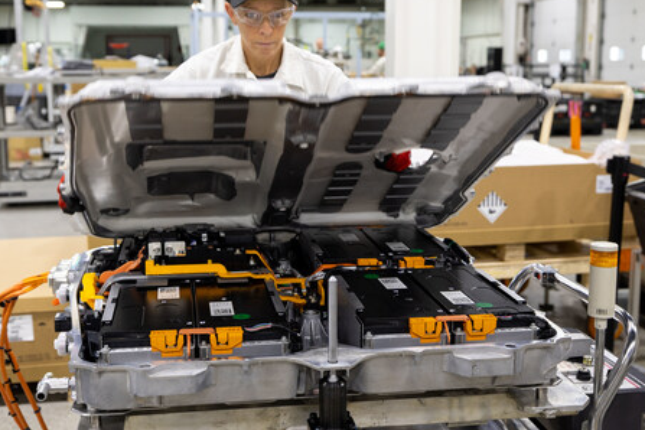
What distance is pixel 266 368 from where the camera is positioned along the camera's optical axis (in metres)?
1.32

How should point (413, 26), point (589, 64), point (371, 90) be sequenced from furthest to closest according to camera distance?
point (589, 64) → point (413, 26) → point (371, 90)

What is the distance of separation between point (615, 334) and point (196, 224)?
2.77 metres

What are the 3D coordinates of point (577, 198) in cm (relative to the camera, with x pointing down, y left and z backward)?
(-9, -130, -379)

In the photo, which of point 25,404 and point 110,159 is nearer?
point 110,159

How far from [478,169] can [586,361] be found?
0.53 m

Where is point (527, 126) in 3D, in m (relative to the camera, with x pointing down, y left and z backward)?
(-0.19, -0.43, -1.56)

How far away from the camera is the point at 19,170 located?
7.99 metres

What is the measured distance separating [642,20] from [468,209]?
34.8 feet

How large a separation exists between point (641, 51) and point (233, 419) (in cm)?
1309

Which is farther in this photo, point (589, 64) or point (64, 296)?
point (589, 64)

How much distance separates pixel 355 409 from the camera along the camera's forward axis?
1.44 m

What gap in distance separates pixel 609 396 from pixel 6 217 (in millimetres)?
6671

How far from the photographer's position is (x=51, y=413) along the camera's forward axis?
3192mm

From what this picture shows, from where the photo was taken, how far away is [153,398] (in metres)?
1.29

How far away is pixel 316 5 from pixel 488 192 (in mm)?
21296

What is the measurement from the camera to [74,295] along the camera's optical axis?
5.12ft

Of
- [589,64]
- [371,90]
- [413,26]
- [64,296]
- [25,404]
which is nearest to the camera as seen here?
[371,90]

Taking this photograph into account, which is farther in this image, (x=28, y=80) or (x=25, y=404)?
(x=28, y=80)

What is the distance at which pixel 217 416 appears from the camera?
1.40 m

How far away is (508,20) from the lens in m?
16.2

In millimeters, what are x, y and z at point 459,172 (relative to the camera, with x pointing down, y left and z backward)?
(-107, -345, -1860)

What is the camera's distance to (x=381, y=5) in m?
23.6
